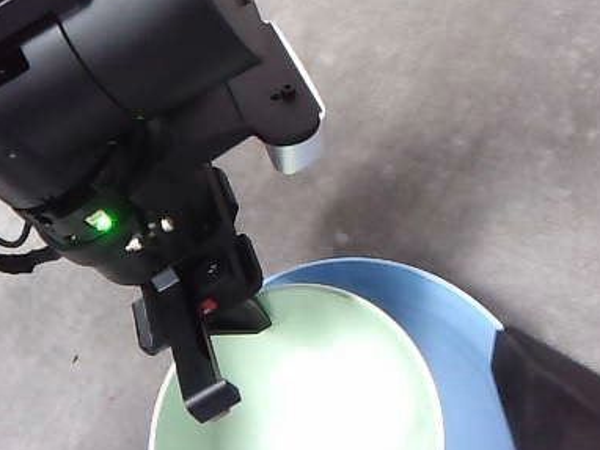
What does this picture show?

It shows a black robotic arm with a glowing green light, its gripper at a light green round dish that overlaps a blue one on a grey surface.

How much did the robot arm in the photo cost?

The photo doesn't show what the robot arm cost, so I can't tell.

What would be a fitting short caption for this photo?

A black robot gripper reaches over a pale green dish beside a blue one.

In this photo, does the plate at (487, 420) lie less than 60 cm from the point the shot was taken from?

yes

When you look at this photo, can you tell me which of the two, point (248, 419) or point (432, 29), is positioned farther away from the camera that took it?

point (432, 29)

